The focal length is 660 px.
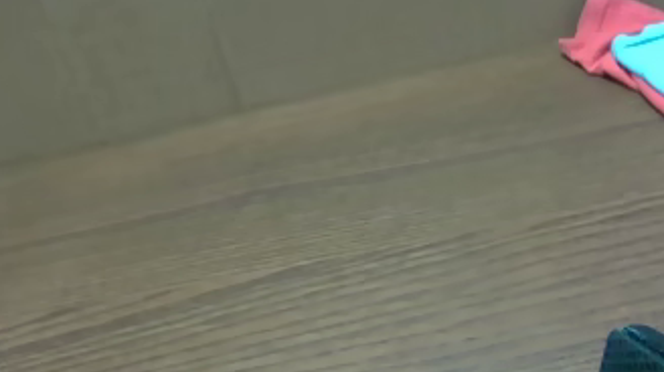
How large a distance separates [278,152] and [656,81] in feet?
0.95

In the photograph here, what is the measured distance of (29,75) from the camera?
24.42 inches

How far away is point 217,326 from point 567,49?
1.250ft

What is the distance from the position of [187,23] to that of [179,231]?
216 millimetres

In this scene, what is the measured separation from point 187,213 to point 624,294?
1.002 ft

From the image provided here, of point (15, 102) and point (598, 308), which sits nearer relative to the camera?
point (598, 308)

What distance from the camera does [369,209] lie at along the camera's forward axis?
453 millimetres

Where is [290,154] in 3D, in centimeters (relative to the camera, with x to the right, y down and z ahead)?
(-3.5, -2.7, 54.4)

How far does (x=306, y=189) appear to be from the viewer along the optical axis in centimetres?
49.5

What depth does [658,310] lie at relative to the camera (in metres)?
0.33

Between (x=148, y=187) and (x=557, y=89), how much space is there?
34.6cm

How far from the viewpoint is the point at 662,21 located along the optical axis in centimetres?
53.4

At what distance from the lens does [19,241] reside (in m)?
0.53

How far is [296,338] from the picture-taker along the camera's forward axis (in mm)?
367

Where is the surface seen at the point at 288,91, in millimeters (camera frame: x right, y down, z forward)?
(-43, -93, 635)

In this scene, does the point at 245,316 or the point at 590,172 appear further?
the point at 590,172

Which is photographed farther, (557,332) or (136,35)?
(136,35)

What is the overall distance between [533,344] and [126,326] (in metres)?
0.24

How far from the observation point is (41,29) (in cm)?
59.4

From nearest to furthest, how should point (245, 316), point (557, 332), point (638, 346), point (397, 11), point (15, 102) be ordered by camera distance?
point (638, 346)
point (557, 332)
point (245, 316)
point (397, 11)
point (15, 102)

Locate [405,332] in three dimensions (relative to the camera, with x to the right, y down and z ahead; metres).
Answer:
(0.038, 0.075, 0.353)

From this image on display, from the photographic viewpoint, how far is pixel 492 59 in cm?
61.0

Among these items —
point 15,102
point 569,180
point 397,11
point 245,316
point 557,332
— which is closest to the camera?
point 557,332
